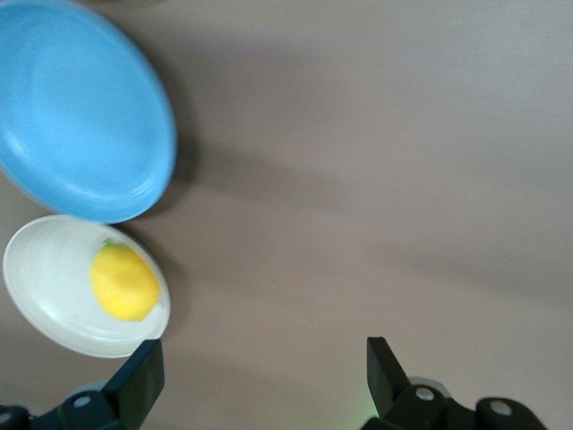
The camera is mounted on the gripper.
To bring the jaws onto the blue plate located at [88, 125] vertically in the wrist view, the gripper should travel 12.6 cm up.
The off-center distance of the blue plate located at [88, 125] from the gripper centerline is 17.8 cm left.
The distance from the fingertips to the lemon located at [124, 282] is 25.6 cm.
